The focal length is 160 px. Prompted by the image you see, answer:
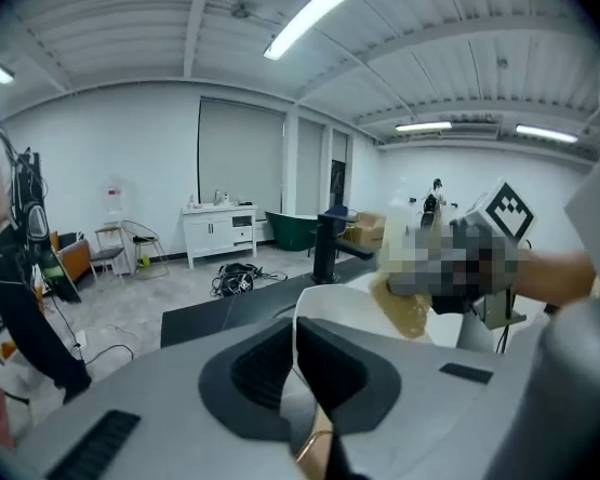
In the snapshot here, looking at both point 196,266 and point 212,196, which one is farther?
point 212,196

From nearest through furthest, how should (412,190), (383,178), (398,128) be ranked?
(398,128)
(412,190)
(383,178)

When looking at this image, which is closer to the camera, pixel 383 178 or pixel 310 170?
pixel 310 170

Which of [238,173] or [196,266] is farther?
[238,173]

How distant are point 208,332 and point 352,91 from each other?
364.6 centimetres

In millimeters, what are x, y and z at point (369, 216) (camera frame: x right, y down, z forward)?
(1366, -456, 3083)

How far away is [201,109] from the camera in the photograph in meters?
1.961

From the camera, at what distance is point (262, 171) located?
9.424 feet

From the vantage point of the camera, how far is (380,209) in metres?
4.807

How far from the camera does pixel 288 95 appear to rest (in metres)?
2.400

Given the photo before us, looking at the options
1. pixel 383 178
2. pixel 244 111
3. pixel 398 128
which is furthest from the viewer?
pixel 383 178

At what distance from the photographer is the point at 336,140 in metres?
3.700

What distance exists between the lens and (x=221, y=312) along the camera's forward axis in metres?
0.297

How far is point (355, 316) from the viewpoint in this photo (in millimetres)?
386

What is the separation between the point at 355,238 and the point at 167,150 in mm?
3401

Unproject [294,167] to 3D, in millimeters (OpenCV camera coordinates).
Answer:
(-98, -1451, 3070)

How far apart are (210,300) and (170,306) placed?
0.410m

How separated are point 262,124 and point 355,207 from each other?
3070 millimetres

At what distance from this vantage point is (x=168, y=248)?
213.0 cm

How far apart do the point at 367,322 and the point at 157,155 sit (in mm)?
3034

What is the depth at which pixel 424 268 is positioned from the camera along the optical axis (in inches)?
6.12

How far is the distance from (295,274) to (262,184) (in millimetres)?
1834

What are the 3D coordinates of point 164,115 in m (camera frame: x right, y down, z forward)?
(-2.016, -1.902, 1.628)
